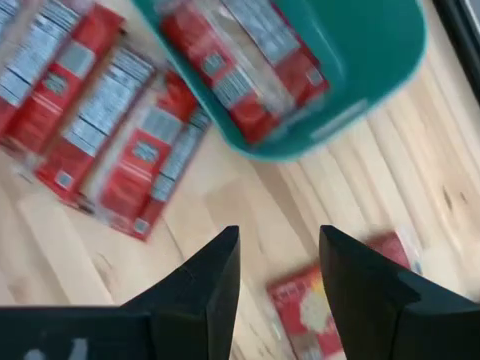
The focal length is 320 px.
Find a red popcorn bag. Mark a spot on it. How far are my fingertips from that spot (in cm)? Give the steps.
Where the fingertips would meet: at (282, 236), depth ~ 10.9 cm
Red popcorn bag: at (76, 150), depth ~ 31.5 cm
Forward = object depth - fingertip depth = 31.5 - 10.9 = 20.6 cm
Right of the fingertips ~ -18.2 cm
Down from the fingertips ~ -4.9 cm
Straight-line distance = sqrt(forward**2 + right**2 + down**2) = sqrt(20.6**2 + (-18.2)**2 + (-4.9)**2) = 27.9 cm
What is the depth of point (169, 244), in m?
0.358
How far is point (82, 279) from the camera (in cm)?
35.1
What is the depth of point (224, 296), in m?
0.073
